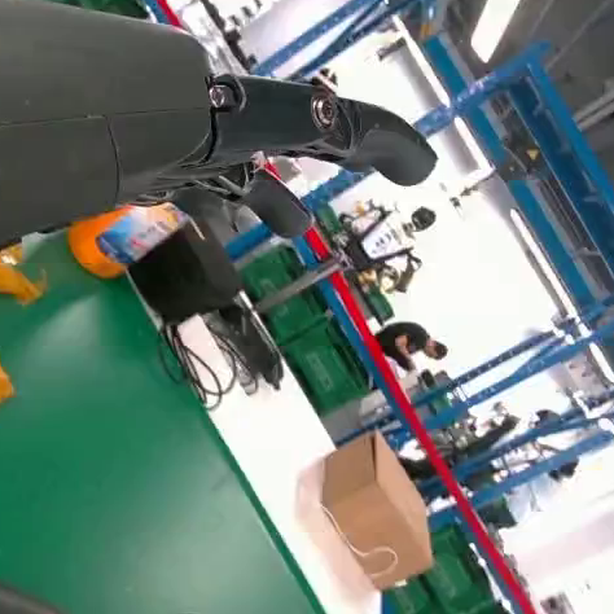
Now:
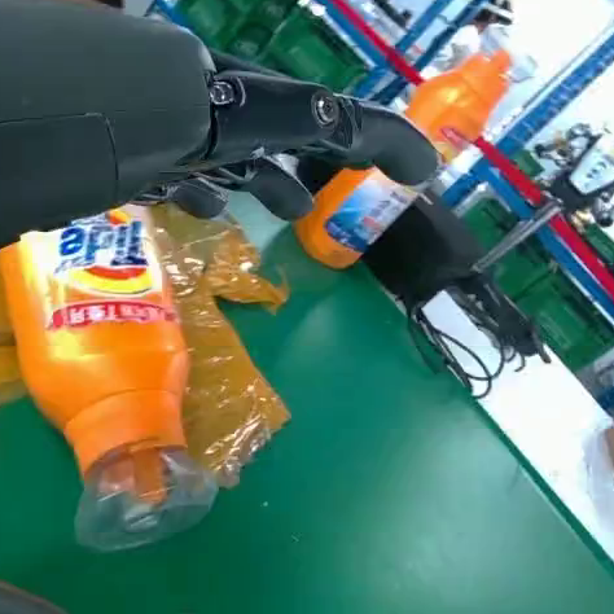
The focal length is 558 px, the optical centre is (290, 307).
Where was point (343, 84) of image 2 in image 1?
hidden
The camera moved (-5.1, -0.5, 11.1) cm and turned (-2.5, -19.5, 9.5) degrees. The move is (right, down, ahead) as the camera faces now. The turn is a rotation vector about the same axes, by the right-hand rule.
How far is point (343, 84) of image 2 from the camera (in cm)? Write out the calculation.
In image 1: hidden, so can't triangulate
Depth by eye ≈ 227.2 cm
